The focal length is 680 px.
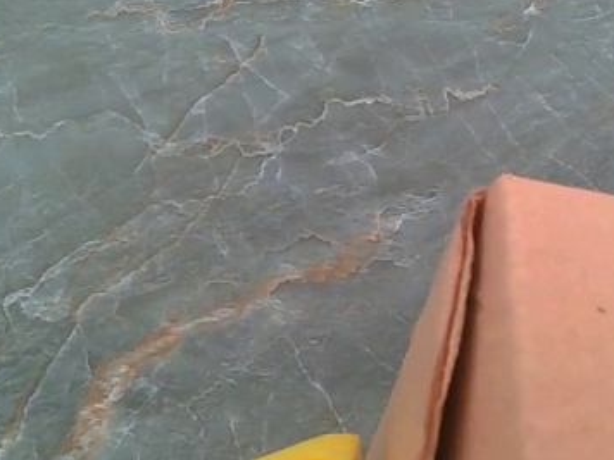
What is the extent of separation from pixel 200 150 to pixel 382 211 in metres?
0.049

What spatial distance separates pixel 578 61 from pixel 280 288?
119 mm

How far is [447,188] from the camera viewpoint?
0.178m

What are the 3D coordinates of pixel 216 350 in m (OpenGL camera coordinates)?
(-0.020, -0.027, -0.155)

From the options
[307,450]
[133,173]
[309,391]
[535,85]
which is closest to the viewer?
[307,450]

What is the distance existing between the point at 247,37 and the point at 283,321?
0.278 ft

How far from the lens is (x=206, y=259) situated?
165 millimetres

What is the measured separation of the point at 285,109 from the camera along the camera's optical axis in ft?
0.606

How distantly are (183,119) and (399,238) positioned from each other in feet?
0.211

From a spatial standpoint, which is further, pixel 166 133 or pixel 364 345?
pixel 166 133

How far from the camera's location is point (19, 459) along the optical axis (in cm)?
14.3

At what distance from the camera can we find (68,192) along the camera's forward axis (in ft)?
0.556

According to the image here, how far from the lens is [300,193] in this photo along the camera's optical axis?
174 millimetres

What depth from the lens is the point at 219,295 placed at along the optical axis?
16.1cm

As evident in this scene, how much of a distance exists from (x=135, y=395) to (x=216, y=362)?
0.059 feet

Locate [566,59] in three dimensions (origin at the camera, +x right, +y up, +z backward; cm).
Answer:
(8.1, 5.3, -20.2)

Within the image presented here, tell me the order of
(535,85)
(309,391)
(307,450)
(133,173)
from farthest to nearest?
(535,85)
(133,173)
(309,391)
(307,450)

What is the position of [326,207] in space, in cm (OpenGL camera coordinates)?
(0.5, 0.6, -17.3)

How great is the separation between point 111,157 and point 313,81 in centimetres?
5.7

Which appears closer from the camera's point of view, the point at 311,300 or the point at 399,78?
the point at 311,300

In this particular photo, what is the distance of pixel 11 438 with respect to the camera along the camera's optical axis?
14.5 cm

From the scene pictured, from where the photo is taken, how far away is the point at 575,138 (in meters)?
0.189

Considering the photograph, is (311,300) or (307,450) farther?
(311,300)
